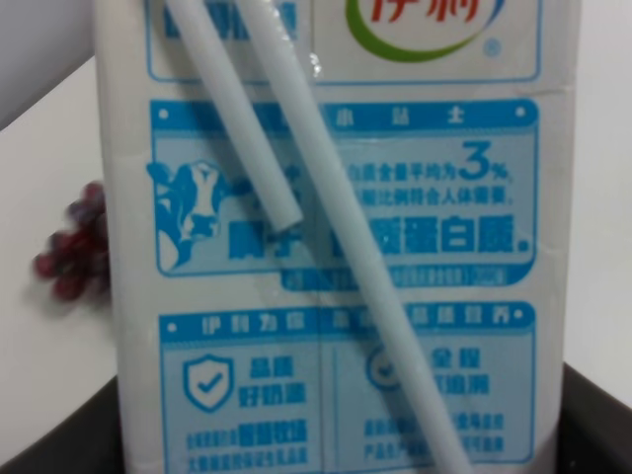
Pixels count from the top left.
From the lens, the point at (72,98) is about 49.9 cm away.
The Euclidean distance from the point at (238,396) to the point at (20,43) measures 54.1 cm.
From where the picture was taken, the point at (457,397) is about 7.4 cm away.
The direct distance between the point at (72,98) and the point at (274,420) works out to 48.9 cm.
